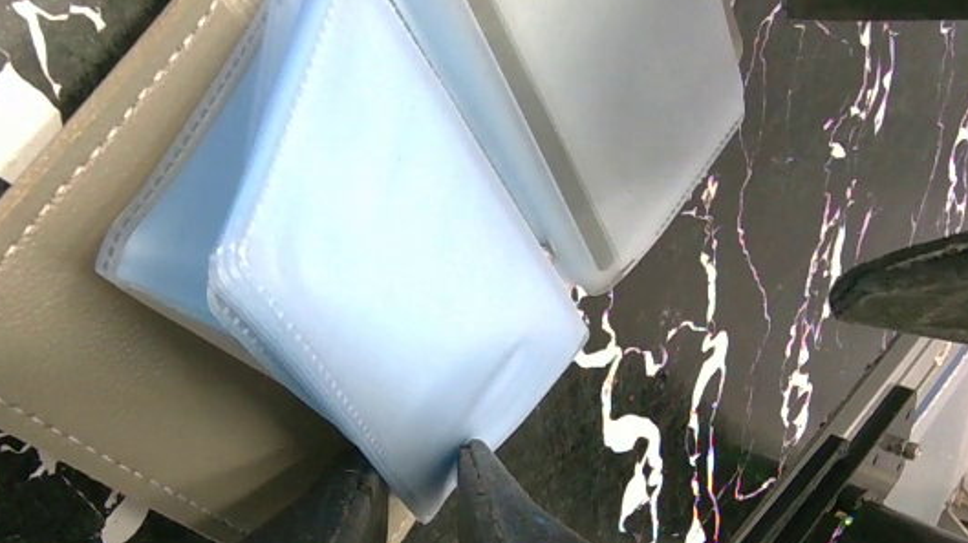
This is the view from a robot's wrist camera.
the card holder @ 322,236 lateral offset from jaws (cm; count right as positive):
-1.2
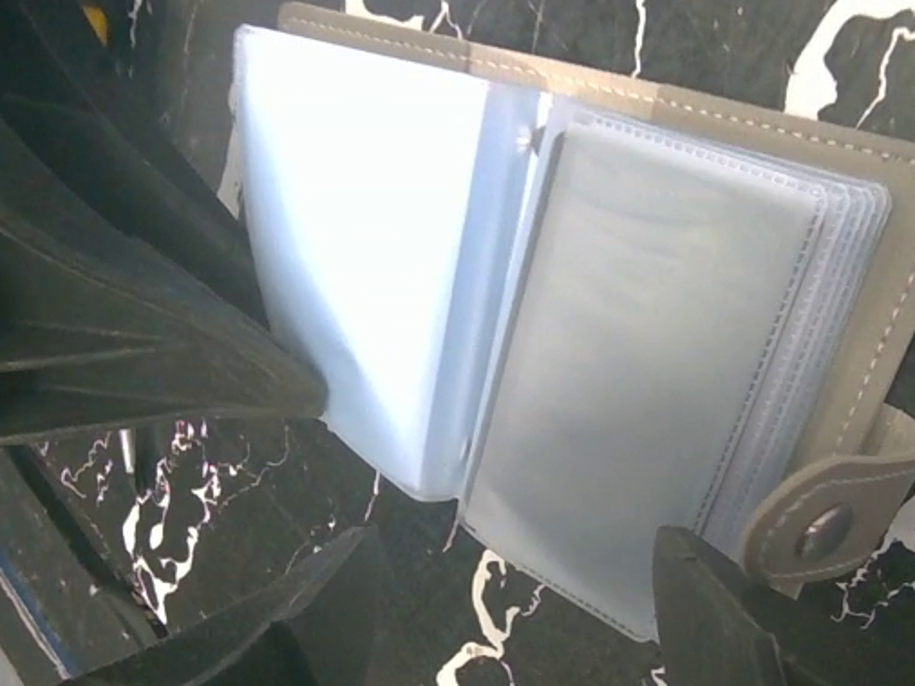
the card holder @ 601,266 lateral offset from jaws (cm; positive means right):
+1.7
